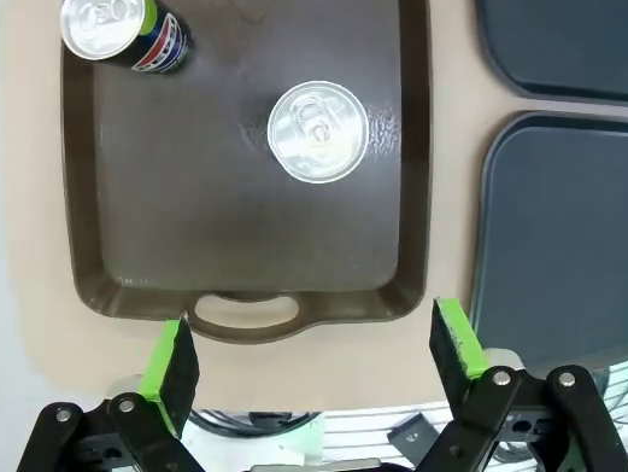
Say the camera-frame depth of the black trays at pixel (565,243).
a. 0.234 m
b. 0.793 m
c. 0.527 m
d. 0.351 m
d

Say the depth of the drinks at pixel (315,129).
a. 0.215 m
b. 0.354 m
a

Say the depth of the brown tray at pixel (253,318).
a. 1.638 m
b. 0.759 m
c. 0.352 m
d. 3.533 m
c

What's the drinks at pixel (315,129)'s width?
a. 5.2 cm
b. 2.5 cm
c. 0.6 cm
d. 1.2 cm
a

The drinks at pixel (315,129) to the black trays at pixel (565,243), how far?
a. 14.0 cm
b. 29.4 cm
b

